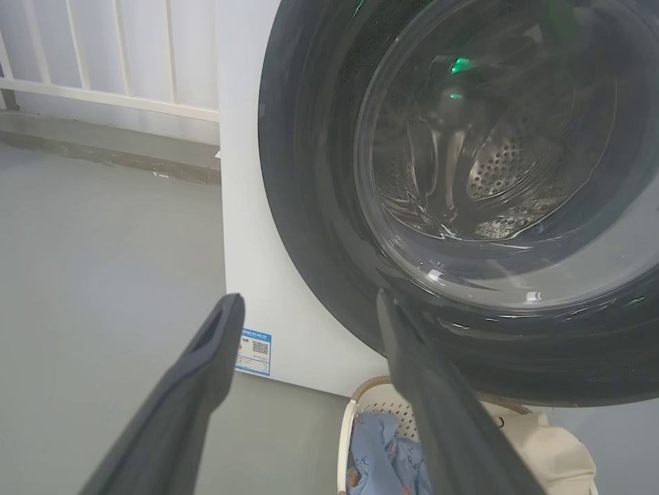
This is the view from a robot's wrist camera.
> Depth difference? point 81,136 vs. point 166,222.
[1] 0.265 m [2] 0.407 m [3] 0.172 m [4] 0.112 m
[1] 0.265 m
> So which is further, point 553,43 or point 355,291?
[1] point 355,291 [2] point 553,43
[1] point 355,291
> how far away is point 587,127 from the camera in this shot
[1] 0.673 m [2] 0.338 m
[2] 0.338 m
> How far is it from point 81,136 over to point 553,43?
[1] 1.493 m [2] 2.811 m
[1] 1.493 m
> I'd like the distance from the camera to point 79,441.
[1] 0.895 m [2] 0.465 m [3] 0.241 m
[2] 0.465 m
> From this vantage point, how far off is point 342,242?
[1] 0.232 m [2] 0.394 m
[2] 0.394 m
